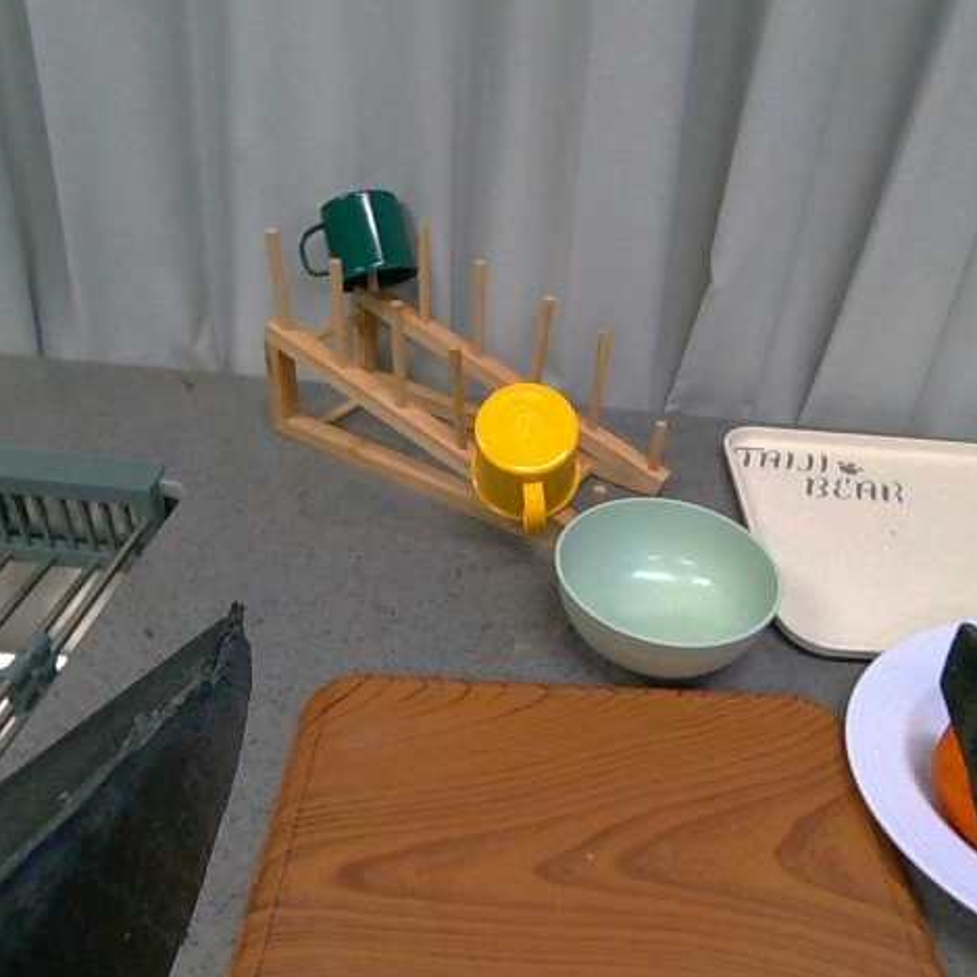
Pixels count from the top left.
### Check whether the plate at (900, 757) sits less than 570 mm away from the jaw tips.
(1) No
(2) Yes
2

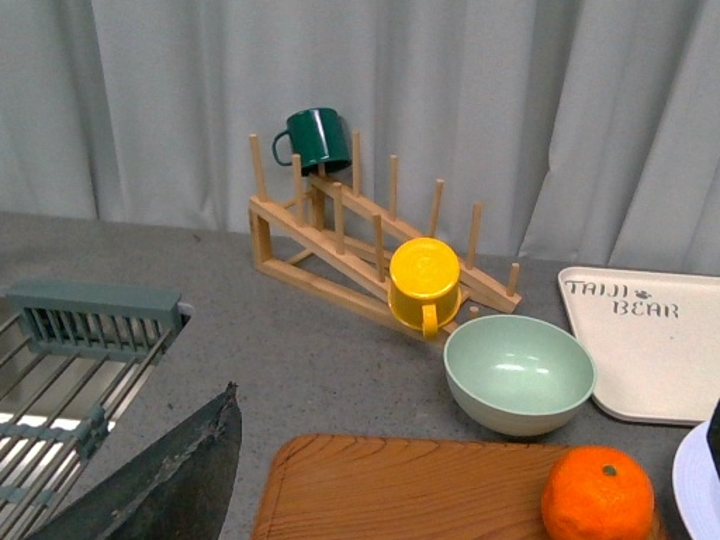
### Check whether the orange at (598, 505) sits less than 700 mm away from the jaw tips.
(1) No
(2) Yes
2

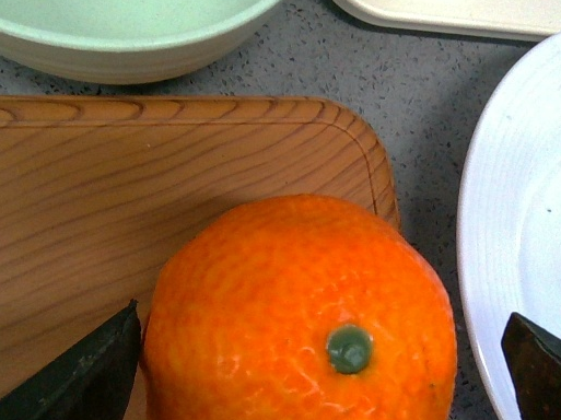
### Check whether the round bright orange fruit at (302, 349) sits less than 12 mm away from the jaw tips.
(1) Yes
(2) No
2

